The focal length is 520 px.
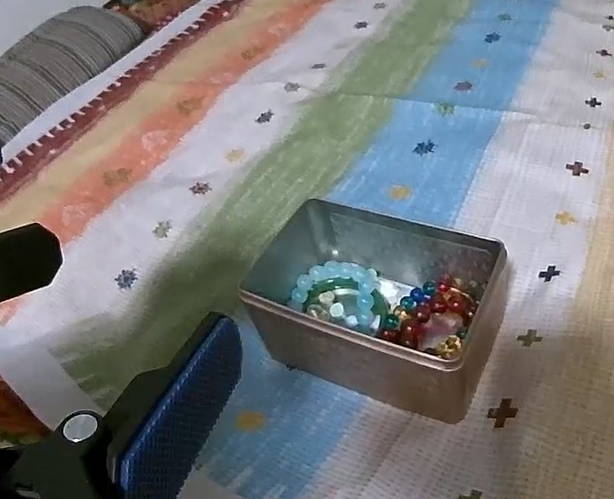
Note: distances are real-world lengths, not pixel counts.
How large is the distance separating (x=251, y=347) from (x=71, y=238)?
0.255 metres

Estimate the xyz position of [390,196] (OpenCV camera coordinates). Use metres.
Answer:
(0.071, -0.045, 0.432)

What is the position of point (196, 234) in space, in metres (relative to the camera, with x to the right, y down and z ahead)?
(-0.099, -0.012, 0.452)

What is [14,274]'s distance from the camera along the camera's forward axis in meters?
0.127

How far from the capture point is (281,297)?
1.156 feet

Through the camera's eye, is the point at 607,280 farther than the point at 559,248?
No

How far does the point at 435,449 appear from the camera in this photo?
10.77 inches

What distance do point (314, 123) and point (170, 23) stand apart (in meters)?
0.508

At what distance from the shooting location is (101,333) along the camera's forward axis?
0.395m

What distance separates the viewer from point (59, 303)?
0.433m

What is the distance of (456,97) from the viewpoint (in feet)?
1.646

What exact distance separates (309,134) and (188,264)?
7.38 inches

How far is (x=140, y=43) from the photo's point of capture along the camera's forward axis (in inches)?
32.71

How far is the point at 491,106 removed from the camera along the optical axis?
477 millimetres

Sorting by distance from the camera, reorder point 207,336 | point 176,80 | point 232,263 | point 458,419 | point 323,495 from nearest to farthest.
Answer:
point 207,336
point 323,495
point 458,419
point 232,263
point 176,80

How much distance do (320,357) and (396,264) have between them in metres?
0.092

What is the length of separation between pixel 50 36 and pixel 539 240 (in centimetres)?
85.2

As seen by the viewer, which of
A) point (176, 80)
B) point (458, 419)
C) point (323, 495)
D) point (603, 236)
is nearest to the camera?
point (323, 495)

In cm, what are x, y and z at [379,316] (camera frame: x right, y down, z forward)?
(4.8, 4.5, 34.8)

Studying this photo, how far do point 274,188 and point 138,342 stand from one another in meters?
0.185

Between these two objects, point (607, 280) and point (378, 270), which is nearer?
point (607, 280)

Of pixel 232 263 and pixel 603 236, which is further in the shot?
pixel 232 263

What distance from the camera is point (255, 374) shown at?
0.343 m
